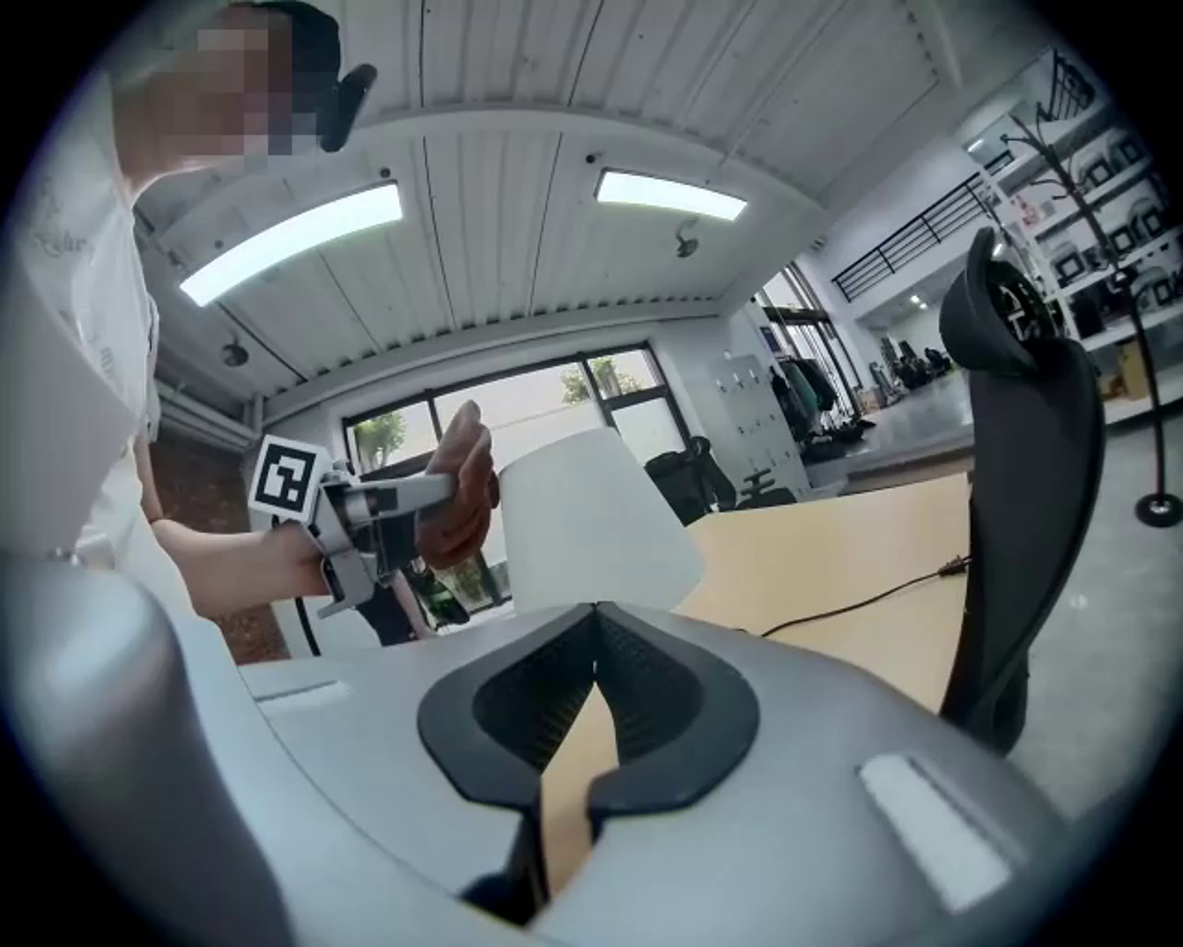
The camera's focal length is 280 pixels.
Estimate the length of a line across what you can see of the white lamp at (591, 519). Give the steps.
Physical size ≈ 15.8 cm
Endpoints: (506, 522), (676, 517)
Size in the image = √((676 − 506)² + (522 − 517)²) = 170 px
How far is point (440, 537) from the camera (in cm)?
24.0
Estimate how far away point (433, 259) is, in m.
1.423
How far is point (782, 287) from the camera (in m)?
4.190
